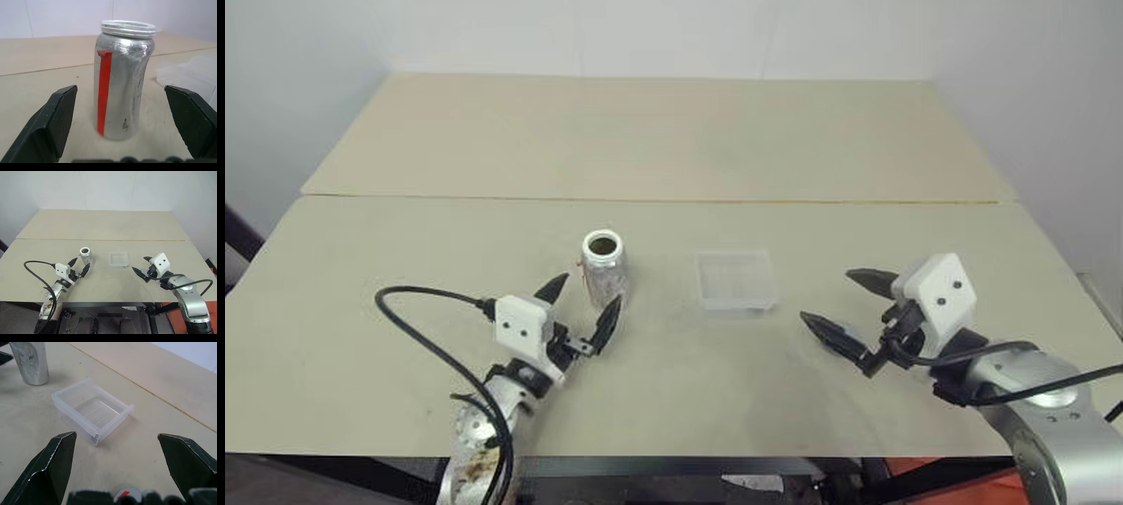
<question>distance camera the red-marked disc at column 125, row 493
[A] 9.6 centimeters
[B] 16.5 centimeters</question>
<answer>[B] 16.5 centimeters</answer>
<question>Compute the depth of the point at column 119, row 419 in camera coordinates.
[A] 23.0 centimeters
[B] 15.0 centimeters</question>
<answer>[A] 23.0 centimeters</answer>
<question>Camera-to-point at column 32, row 441 range?
[A] 27.7 centimeters
[B] 19.5 centimeters</question>
<answer>[B] 19.5 centimeters</answer>
<question>Depth reading at the point at column 93, row 450?
[A] 89.5 centimeters
[B] 33.8 centimeters
[C] 20.8 centimeters
[D] 55.0 centimeters</question>
<answer>[C] 20.8 centimeters</answer>
<question>I need to know which of the point at column 91, row 360 and the point at column 136, row 393 is farther from the camera.
[A] the point at column 136, row 393
[B] the point at column 91, row 360</question>
<answer>[B] the point at column 91, row 360</answer>
